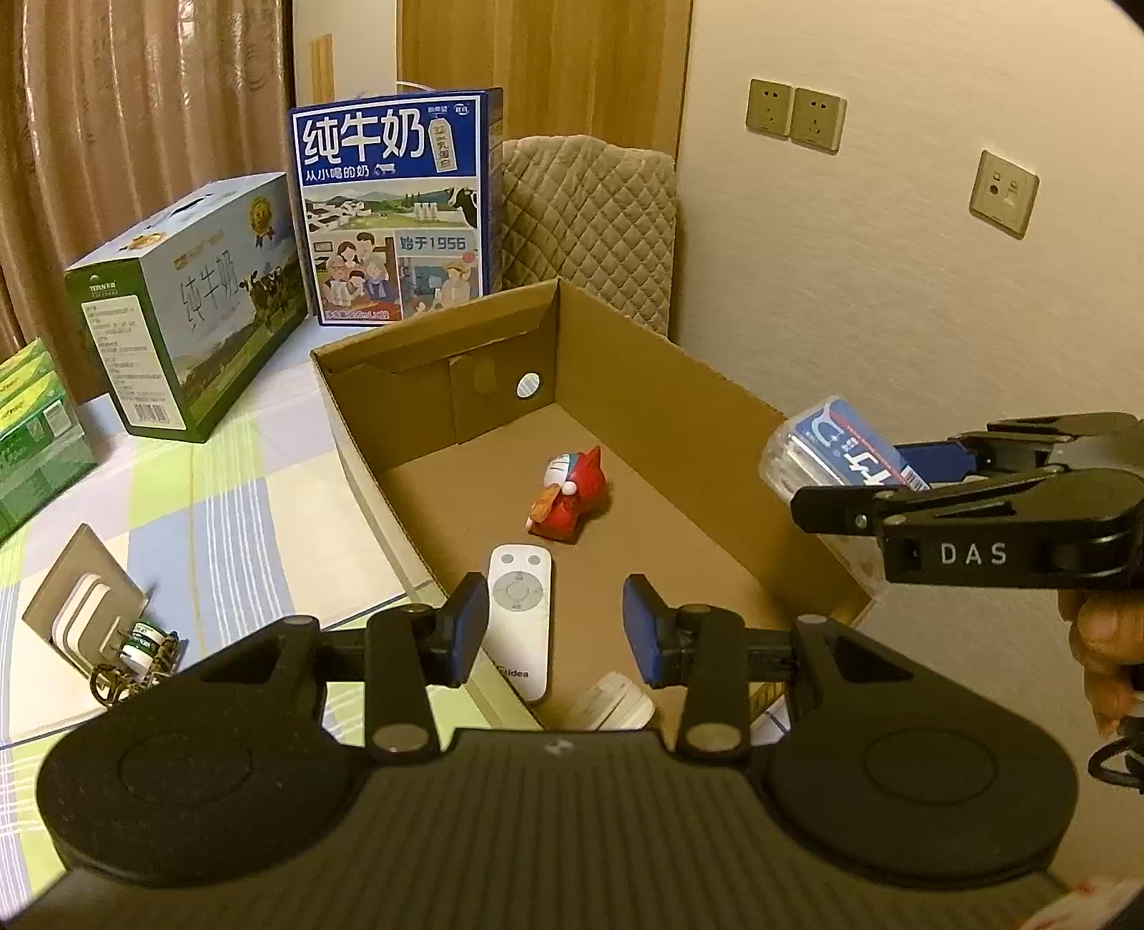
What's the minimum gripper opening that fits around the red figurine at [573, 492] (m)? 0.046m, roughly.
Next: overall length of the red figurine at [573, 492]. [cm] Roughly 6.6cm.
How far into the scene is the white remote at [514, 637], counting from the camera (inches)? I'd estimate 12.1in.
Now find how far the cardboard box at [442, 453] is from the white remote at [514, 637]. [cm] About 19.2cm, straight-line.
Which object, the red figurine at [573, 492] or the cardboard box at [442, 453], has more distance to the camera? I think the cardboard box.
